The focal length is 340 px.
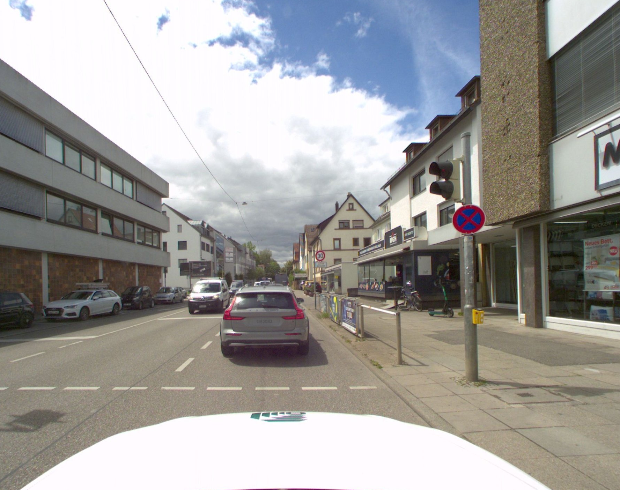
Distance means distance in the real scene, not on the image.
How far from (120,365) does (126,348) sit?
180 centimetres

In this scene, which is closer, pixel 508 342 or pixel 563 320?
pixel 508 342

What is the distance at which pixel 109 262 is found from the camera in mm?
23793

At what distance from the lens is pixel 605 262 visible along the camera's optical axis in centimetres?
812

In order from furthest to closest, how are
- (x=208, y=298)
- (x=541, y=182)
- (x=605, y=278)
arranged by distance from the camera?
(x=208, y=298)
(x=541, y=182)
(x=605, y=278)

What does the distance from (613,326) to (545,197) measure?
3.11 m

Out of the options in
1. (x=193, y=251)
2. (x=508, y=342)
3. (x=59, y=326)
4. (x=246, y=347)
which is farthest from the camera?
(x=193, y=251)

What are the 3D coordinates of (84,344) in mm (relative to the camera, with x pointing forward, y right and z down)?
(8192, -6053, 2601)

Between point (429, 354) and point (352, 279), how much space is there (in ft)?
86.9

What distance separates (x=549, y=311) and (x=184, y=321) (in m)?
12.0

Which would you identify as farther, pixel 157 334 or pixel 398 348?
pixel 157 334

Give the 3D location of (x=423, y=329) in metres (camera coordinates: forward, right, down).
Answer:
(9.74, 3.13, 2.40)

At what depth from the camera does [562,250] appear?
1039 cm

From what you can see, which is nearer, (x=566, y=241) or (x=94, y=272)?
(x=566, y=241)

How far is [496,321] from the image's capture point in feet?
35.0

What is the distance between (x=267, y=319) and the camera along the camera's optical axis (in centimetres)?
619

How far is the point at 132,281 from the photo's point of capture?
2692cm

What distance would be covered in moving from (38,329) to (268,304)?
10125 mm

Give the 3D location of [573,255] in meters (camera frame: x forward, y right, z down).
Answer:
(10.36, 7.25, 0.38)

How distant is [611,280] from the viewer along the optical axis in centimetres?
795

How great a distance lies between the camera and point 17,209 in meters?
16.0

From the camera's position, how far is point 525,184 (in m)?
9.33

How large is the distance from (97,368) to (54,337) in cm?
590
